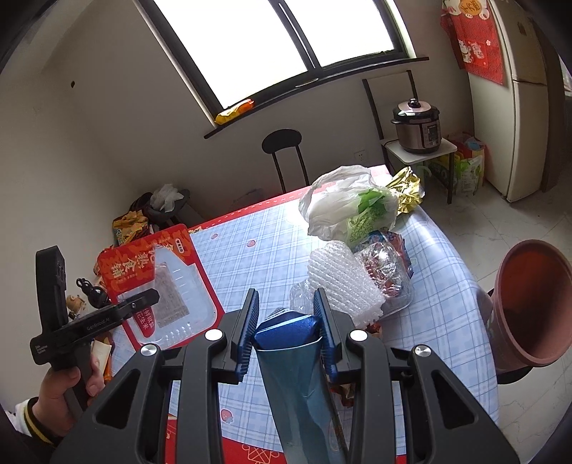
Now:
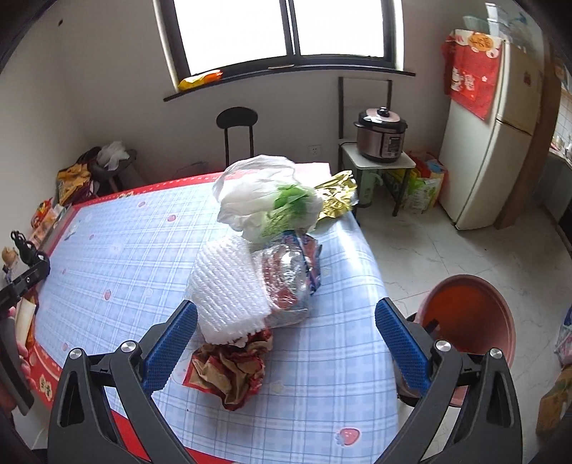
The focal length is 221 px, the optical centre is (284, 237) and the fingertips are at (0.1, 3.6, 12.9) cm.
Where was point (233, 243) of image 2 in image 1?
[339, 247]
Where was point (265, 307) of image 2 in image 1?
[380, 296]
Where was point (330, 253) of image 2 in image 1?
[413, 244]
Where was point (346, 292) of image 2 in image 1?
[435, 275]
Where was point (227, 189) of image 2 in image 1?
[315, 203]
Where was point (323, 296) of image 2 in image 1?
[415, 284]
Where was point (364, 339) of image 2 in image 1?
[459, 313]
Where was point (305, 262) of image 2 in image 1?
[397, 256]
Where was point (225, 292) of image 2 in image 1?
[345, 289]
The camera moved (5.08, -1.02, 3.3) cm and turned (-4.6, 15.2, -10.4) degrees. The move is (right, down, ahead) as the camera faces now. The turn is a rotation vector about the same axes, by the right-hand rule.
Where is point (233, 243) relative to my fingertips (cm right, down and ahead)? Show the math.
Match in image 1: (339, 247)
Lens distortion: small
Without the rotation = (339, 247) rotated by (4.6, -15.2, 10.4) degrees = (279, 233)
Shift in x = 279 − 233 = 46 px
Pixels from centre = 279 − 284 = -5 px
Depth = (focal length × move right − pixels from centre × move ahead) / shift = (221 × 5.08 − (-5) × 3.3) / 46 = (1122.68 − (-16.5)) / 46 = 1139.18 / 46 = 24.8 cm
Right of the camera = (x − centre x) × depth / focal length = (233 − 284) × 24.8 / 221 = -5.7 cm
Down from the camera = (y − centre y) × depth / focal length = (243 − 237) × 24.8 / 221 = 0.7 cm
Offset = (right, down, depth) − fingertips = (-5.7, 0.7, 24.8) − (0.1, 3.6, 12.9) = (-5.8, -2.9, 11.9) cm
Would the fingertips close on that exact spot? no
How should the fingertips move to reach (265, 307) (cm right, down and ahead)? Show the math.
Match in image 1: (380, 296)
Lens distortion: too large to triangulate
Depth by eye ≈ 20.1 cm
Right of the camera ≈ -1.9 cm
Down from the camera ≈ 6.6 cm
Offset = (right, down, depth) − fingertips = (-1.9, 6.6, 20.1) − (0.1, 3.6, 12.9) = (-2.0, 3.0, 7.2) cm
Would the fingertips close on that exact spot? no
